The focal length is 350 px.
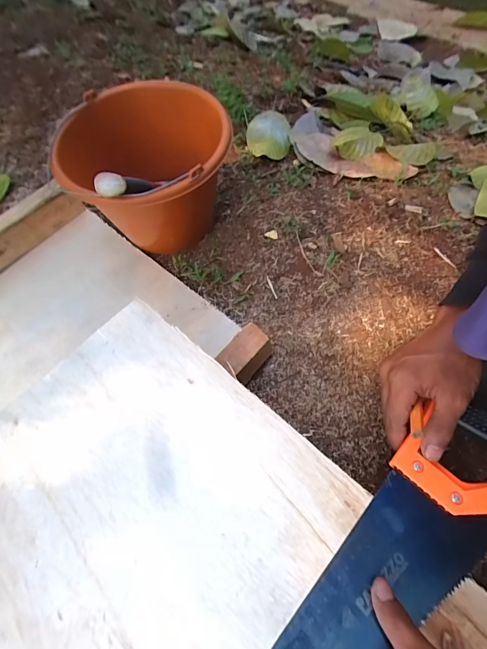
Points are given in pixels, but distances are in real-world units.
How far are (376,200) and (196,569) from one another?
61.7 centimetres

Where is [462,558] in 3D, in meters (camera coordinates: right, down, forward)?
(0.185, 0.198, 0.300)

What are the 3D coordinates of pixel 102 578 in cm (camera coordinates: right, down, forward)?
(-12.5, 22.4, 31.2)

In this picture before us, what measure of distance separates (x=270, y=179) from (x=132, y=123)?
0.261 m

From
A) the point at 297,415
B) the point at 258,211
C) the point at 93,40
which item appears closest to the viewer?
the point at 297,415

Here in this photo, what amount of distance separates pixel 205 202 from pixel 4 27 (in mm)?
1138

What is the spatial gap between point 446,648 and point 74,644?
0.980 ft

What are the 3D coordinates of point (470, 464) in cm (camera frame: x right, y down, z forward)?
(26.8, 16.5, 41.7)

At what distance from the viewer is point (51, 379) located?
0.401 meters

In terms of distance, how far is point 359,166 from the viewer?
0.699m

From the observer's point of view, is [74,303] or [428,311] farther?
[74,303]

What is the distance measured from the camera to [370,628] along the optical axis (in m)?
0.285

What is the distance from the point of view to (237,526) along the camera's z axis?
1.058ft

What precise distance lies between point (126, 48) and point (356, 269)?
1025 mm

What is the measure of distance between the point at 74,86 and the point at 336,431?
3.436 feet

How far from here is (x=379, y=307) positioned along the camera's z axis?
20.84 inches

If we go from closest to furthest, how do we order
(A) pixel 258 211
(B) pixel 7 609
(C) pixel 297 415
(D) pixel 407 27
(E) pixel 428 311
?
(B) pixel 7 609
(C) pixel 297 415
(E) pixel 428 311
(A) pixel 258 211
(D) pixel 407 27

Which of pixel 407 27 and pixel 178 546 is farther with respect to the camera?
pixel 407 27

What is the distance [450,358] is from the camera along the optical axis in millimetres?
333

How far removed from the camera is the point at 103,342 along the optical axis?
0.416 metres

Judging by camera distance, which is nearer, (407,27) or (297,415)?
(297,415)

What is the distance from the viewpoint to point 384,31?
1778mm

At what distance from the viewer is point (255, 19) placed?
1.801m
